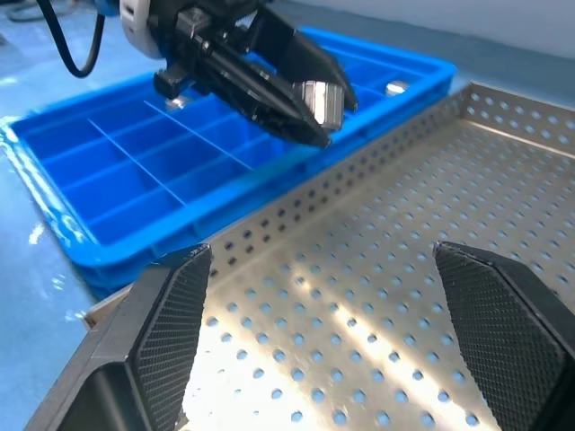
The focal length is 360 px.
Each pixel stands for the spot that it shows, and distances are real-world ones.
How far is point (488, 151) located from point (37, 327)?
410 millimetres

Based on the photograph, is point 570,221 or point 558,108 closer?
point 570,221

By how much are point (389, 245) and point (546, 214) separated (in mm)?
137

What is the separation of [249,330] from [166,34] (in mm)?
182

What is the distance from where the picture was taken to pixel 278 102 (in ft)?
0.634

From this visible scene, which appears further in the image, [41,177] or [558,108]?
[558,108]

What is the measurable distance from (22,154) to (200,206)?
0.164 meters

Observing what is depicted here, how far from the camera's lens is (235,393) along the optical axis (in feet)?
0.626

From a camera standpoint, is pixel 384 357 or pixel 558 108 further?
pixel 558 108

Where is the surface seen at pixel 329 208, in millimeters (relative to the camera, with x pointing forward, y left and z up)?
(296, -39, 5)

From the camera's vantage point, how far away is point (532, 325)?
6.4 cm

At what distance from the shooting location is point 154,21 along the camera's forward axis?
201 millimetres

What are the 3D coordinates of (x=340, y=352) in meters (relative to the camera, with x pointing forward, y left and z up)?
(0.206, -0.034, -0.080)

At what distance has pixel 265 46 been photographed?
0.779 ft

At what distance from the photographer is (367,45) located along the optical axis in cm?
42.9

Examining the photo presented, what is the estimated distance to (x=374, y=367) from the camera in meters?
0.199

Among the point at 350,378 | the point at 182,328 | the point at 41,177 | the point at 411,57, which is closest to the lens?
the point at 182,328

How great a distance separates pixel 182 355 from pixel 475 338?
0.067 metres

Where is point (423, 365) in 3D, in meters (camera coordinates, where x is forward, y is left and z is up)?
(0.198, -0.080, -0.085)

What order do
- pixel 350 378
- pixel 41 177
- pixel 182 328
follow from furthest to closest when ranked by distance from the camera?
pixel 41 177 → pixel 350 378 → pixel 182 328

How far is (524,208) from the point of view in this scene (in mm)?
287

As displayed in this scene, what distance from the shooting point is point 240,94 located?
0.198 m
